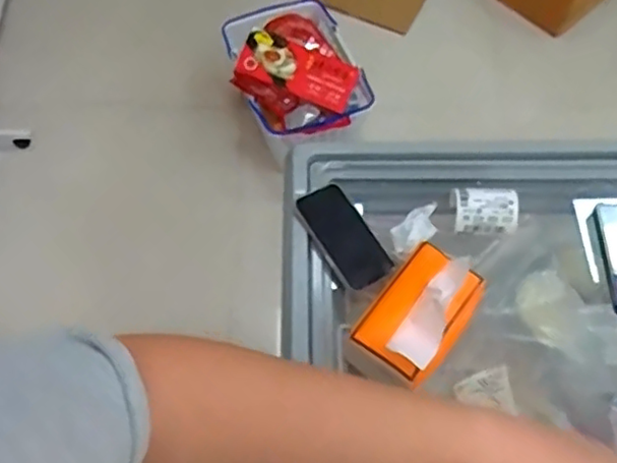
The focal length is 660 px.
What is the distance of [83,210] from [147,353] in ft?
5.961

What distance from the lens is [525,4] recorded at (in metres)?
2.078

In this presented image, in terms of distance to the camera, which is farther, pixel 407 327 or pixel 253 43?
pixel 253 43

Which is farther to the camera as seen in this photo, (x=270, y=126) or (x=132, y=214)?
(x=132, y=214)

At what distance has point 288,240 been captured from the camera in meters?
0.840

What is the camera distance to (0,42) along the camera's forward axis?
6.619ft

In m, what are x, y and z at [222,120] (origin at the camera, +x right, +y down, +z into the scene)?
(-0.273, -0.351, 2.088)

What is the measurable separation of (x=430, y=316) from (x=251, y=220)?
1.515 m

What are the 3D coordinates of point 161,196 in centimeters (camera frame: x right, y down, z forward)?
(-48.4, -11.4, 216.6)

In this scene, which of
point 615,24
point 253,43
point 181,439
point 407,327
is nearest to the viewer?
point 181,439

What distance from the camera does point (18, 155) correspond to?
196.7 cm

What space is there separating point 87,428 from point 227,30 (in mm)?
1654

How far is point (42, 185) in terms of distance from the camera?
6.625ft

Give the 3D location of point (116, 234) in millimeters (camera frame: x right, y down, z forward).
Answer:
(-629, 10, 2161)

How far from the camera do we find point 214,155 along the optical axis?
84.18 inches

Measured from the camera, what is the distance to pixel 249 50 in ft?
5.391

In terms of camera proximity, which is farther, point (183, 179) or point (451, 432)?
point (183, 179)

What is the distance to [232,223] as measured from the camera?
2.202 m

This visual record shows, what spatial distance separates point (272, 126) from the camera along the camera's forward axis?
1.762m

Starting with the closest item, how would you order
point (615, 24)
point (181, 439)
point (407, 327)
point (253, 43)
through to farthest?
point (181, 439)
point (407, 327)
point (253, 43)
point (615, 24)

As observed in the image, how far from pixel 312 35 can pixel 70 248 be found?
3.393 ft

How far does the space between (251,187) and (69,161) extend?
0.569 m

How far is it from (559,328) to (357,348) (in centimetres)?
30.2
